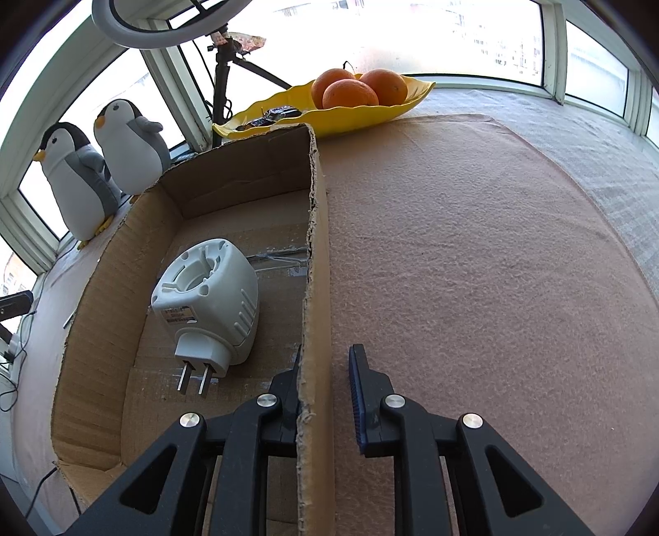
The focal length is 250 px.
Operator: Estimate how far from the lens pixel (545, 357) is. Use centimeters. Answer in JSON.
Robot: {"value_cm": 10.2}
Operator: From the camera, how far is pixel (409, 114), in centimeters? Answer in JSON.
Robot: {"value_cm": 29.1}
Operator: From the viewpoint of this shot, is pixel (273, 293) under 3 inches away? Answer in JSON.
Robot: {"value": false}
